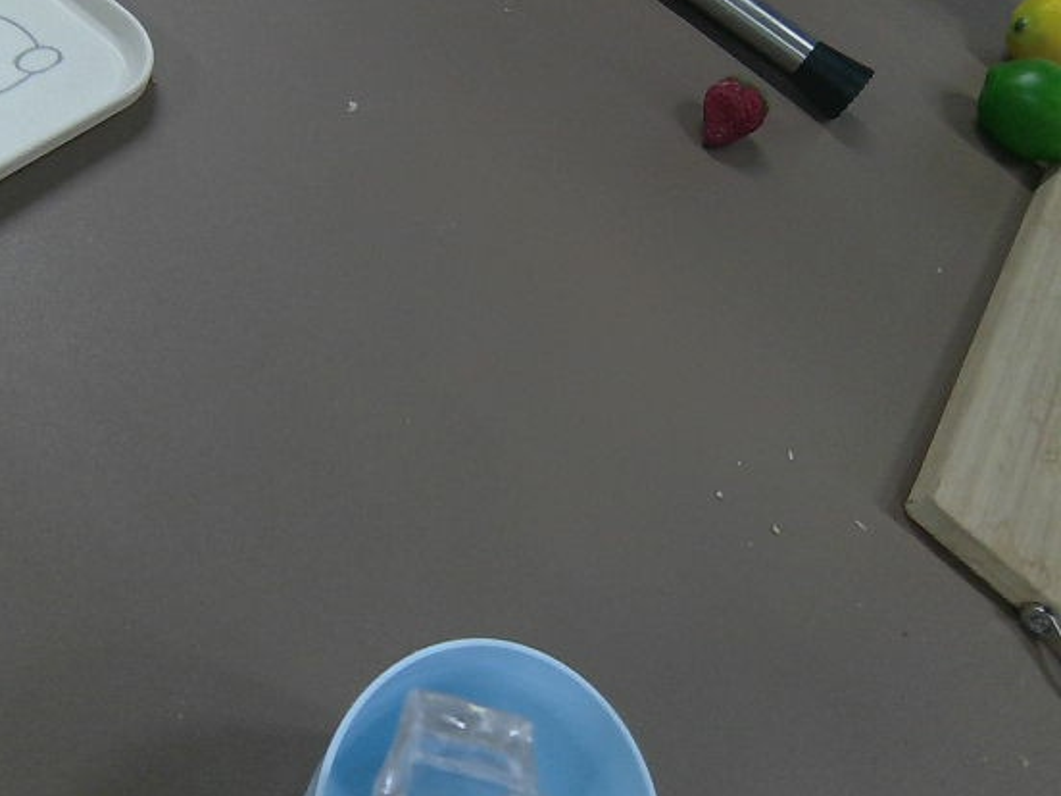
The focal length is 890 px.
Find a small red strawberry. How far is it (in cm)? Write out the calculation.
Position in the image: (735, 106)
Edge pixels: (736, 79), (736, 141)
Size in the image = 141 - 79 = 62 px
True size ~ 3.0 cm
Depth = focal length * true size / size in the image = 890 * 3.0 / 62 = 43.1 cm
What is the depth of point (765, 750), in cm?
30.2
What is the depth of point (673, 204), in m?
0.428
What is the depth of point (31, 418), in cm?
27.8
